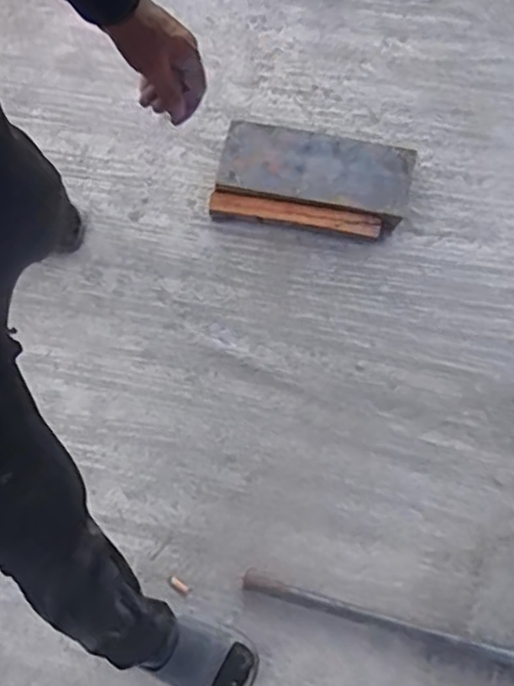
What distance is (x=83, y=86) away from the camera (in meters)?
1.322

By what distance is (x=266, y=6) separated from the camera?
1.354 metres

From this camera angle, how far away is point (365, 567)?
1057 millimetres

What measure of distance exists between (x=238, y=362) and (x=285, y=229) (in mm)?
262

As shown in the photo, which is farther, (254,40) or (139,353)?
(254,40)

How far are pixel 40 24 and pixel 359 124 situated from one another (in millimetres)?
707

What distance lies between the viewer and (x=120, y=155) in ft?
4.196

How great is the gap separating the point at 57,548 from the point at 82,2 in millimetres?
505

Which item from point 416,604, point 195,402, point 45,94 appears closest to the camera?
point 416,604

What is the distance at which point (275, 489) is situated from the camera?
1.105 metres

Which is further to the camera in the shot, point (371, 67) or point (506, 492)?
point (371, 67)

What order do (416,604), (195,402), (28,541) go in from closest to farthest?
(28,541)
(416,604)
(195,402)

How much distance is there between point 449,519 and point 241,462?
352 millimetres

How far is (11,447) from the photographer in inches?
25.68

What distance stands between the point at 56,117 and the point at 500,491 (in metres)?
1.075

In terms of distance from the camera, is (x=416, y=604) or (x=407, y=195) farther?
(x=407, y=195)

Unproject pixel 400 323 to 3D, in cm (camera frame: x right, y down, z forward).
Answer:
(25.5, -3.5, 118.7)

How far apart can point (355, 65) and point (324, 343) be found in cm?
57.6

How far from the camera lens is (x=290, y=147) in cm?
122.2

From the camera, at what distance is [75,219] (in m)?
1.192

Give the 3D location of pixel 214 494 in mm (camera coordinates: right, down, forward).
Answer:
(-71, 251, 1107)

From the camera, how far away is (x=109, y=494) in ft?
3.601

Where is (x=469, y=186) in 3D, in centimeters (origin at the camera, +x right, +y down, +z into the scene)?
(40.0, -29.5, 125.0)
